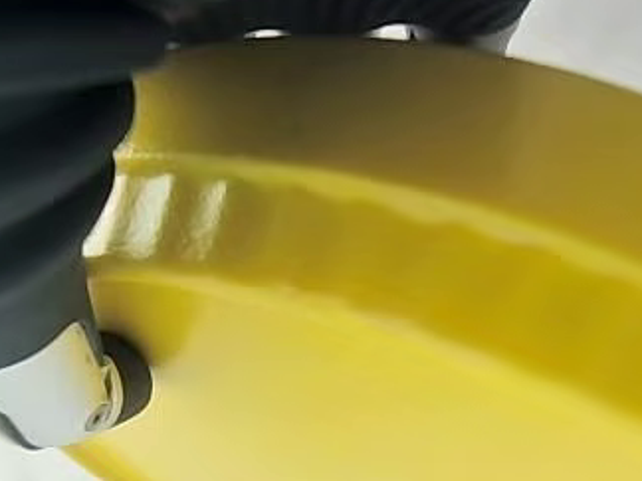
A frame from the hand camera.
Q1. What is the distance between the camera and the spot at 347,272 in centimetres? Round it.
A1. 7 centimeters.

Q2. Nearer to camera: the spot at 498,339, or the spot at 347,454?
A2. The spot at 498,339.

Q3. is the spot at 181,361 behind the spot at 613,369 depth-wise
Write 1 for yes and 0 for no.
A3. 1

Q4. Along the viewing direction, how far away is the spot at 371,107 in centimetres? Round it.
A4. 8 centimeters.

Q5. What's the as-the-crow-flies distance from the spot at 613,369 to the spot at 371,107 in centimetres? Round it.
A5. 4 centimeters.

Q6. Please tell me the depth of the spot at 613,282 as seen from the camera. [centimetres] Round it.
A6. 6 centimeters.

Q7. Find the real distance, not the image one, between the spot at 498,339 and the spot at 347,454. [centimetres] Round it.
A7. 12 centimeters.

